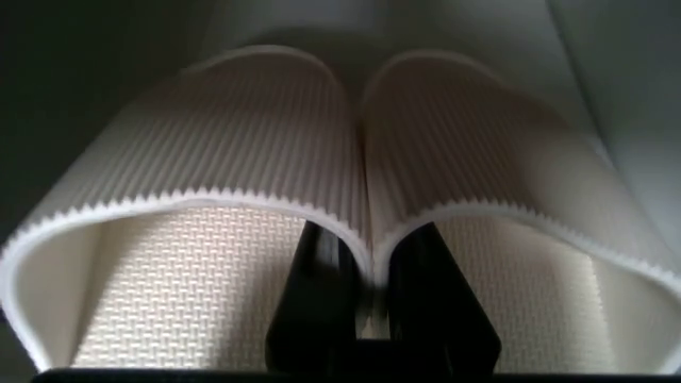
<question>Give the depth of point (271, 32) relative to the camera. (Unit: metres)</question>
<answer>I'd estimate 0.235m.</answer>
